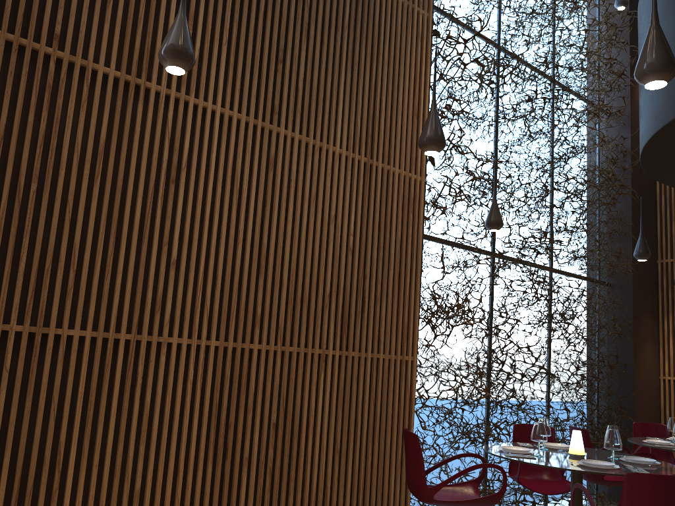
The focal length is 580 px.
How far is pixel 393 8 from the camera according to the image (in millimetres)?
6237

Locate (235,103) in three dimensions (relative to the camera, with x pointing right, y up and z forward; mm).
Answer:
(-859, 1397, 4929)

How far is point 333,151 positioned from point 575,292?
5.16 meters

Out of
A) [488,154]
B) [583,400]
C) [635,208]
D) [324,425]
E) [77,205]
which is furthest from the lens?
[635,208]

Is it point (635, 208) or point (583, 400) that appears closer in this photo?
point (583, 400)

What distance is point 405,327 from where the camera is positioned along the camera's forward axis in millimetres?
5953

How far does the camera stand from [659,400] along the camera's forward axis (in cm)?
945

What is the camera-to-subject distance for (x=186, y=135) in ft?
15.2

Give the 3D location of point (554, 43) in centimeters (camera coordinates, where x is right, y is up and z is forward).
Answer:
(326, 338, 878)

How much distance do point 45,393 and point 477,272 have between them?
5258mm

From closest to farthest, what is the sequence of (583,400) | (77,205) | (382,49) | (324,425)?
(77,205), (324,425), (382,49), (583,400)

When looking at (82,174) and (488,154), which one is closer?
(82,174)

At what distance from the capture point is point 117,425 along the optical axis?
4.17 m

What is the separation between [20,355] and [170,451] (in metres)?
1.28

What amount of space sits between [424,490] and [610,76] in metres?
7.46

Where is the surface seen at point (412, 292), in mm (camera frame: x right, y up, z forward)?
(776, -244, 6059)

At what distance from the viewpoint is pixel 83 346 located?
4.07 meters

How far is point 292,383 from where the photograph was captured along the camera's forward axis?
5.06 metres

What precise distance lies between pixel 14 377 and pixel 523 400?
5.69 m

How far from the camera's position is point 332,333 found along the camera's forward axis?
17.6 ft

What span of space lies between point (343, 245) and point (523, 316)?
3.48 metres

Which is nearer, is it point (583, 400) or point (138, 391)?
point (138, 391)

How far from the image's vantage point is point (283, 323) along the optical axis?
505 centimetres
